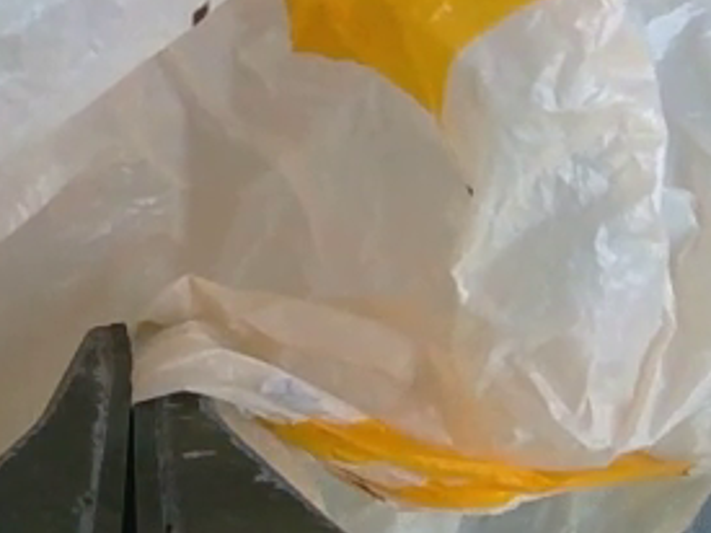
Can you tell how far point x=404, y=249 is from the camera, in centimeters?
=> 12.9 cm from the camera.
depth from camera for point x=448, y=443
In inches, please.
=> About 5.1 in.
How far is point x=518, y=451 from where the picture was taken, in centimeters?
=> Roughly 13.0 cm.
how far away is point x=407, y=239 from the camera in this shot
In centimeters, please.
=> About 12.9 cm from the camera.
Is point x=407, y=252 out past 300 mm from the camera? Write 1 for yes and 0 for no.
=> 0
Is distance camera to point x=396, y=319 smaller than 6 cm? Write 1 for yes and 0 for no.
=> 0
